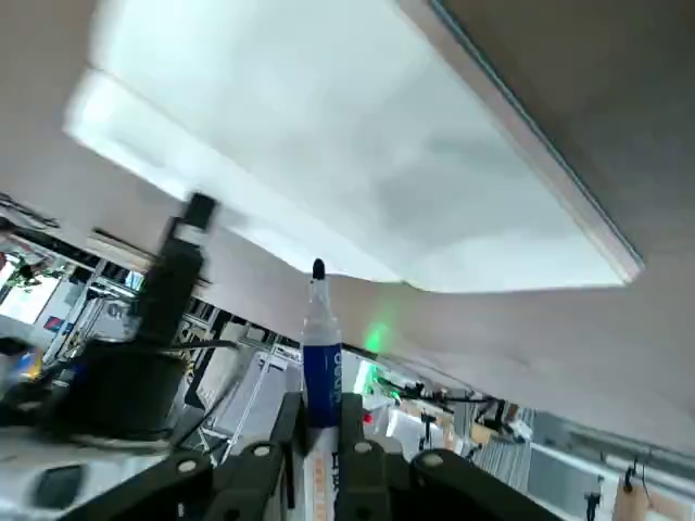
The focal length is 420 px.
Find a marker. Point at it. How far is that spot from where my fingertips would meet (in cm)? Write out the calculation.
Where the fingertips would meet: at (325, 409), depth: about 15.6 cm
Marker: at (321, 341), depth: about 14.1 cm
Ahead = object depth - fingertip depth = 14.1 - 15.6 = -1.5 cm
Right of the fingertips: about -0.1 cm
Down from the fingertips: about -2.8 cm
Distance = sqrt(ahead^2 + right^2 + down^2) = sqrt((-1.5)^2 + (-0.1)^2 + (-2.8)^2) = 3.2 cm
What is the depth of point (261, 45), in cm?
13.0
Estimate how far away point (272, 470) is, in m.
0.10
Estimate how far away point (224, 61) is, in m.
0.14
